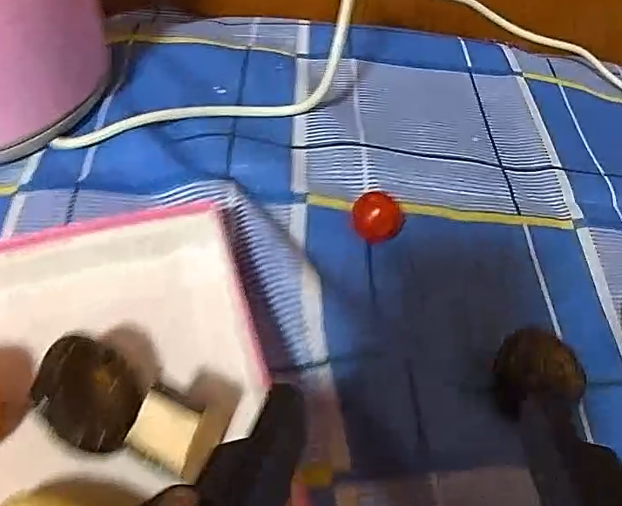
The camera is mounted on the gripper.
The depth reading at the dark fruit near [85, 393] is 181 millimetres.
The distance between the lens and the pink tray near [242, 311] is 209 millimetres.
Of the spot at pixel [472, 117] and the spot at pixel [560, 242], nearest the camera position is the spot at pixel [560, 242].
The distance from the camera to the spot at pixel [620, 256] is 287 millimetres.
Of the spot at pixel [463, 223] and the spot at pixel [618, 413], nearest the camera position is the spot at pixel [618, 413].
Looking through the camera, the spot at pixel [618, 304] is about 265 millimetres away.
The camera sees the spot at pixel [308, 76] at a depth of 368 millimetres.
